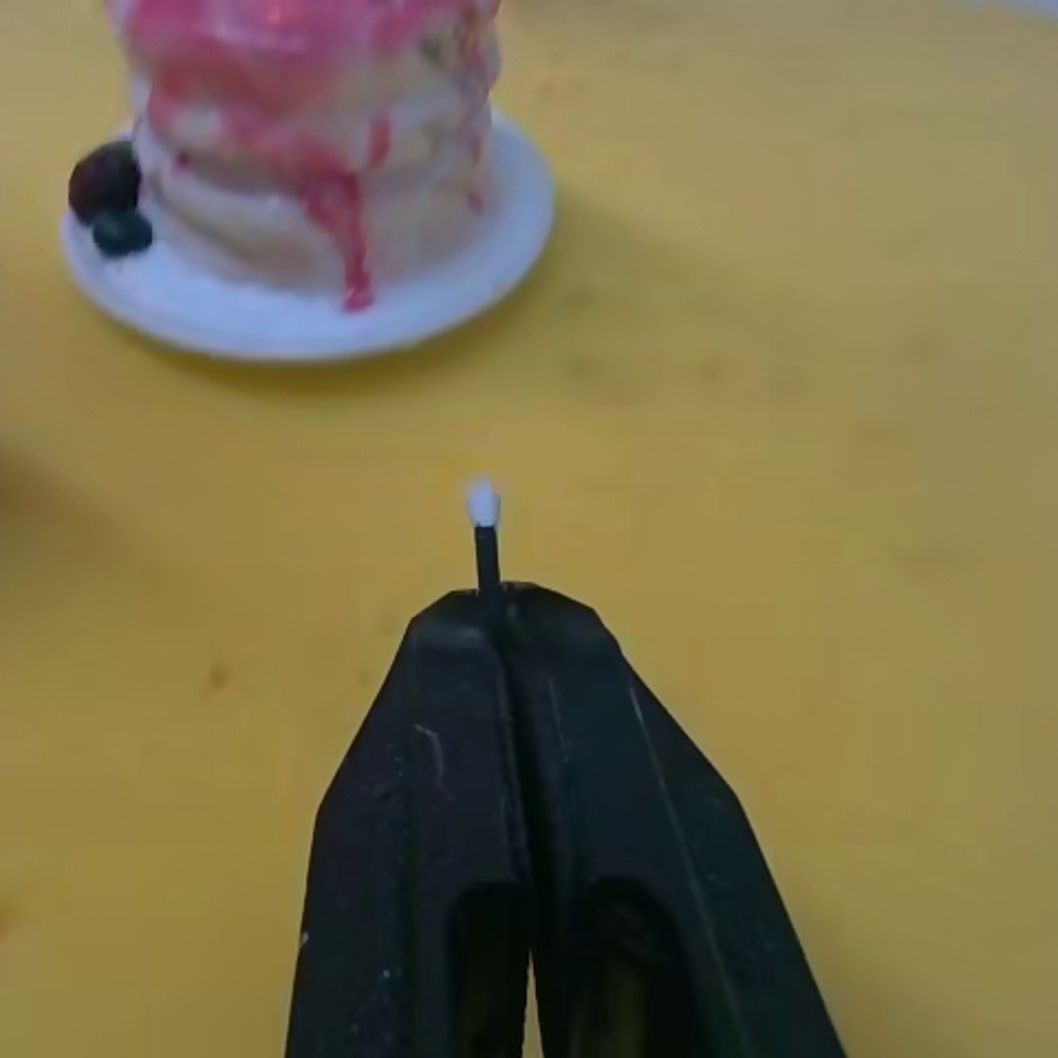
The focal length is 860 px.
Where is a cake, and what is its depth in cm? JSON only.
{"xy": [311, 133], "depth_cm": 16.4}
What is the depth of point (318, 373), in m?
0.196
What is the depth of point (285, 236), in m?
0.180
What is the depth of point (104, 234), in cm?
19.7
